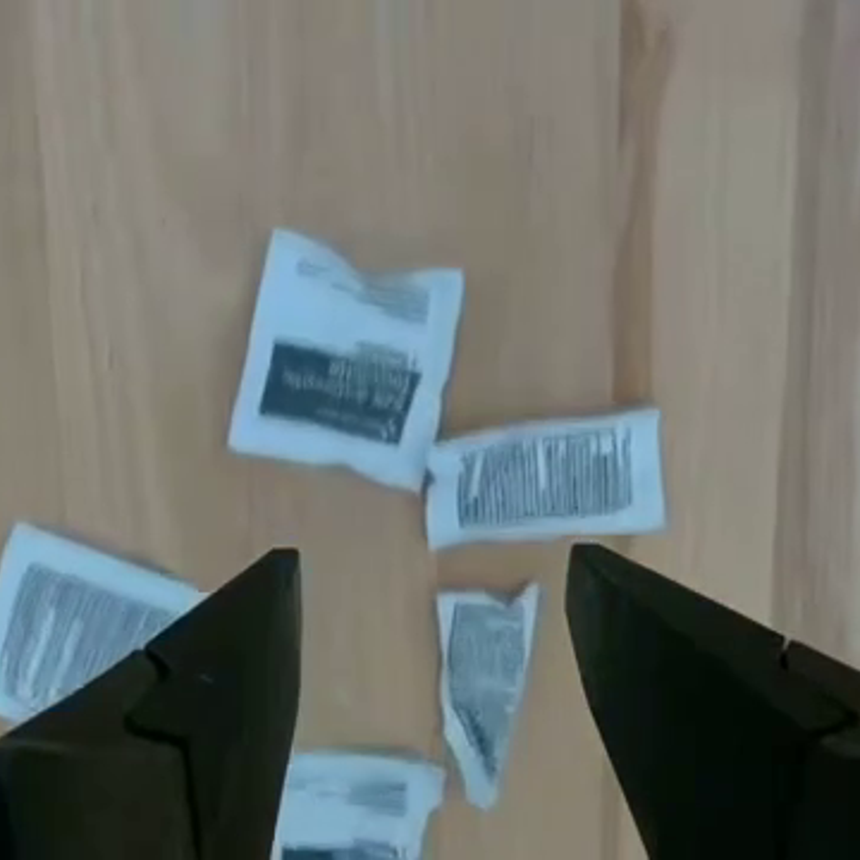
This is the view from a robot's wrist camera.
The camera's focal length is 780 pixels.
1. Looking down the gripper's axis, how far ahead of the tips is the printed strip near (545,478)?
Something like 88 mm.
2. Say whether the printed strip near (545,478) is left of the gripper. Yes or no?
no
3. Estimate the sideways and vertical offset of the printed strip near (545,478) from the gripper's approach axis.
You'd move 38 mm right and 23 mm down.
